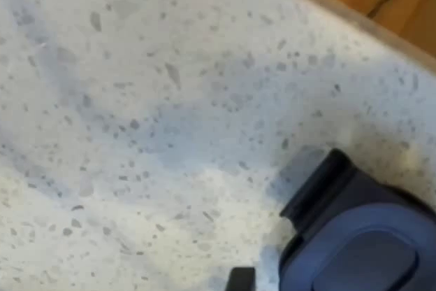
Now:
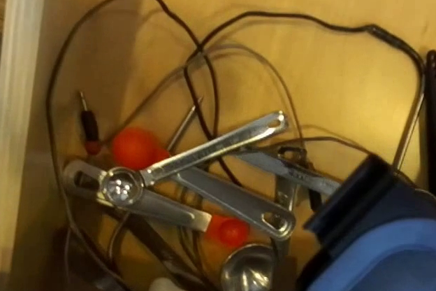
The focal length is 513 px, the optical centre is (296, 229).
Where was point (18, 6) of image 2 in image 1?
out of view
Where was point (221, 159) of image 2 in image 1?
out of view
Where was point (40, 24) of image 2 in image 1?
out of view
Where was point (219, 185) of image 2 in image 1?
out of view
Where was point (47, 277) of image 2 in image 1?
out of view
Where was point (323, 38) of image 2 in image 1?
out of view
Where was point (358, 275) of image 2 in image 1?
moved
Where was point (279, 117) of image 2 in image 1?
out of view
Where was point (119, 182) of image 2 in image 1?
out of view
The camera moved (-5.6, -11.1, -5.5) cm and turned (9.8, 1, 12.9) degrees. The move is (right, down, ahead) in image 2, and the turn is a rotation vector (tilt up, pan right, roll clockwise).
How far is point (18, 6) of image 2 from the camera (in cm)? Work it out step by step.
Same point in image 1: out of view, so can't triangulate
Depth ≈ 18.6 cm
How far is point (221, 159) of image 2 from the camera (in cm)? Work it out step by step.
Same point in image 1: out of view, so can't triangulate
Depth ≈ 30.4 cm
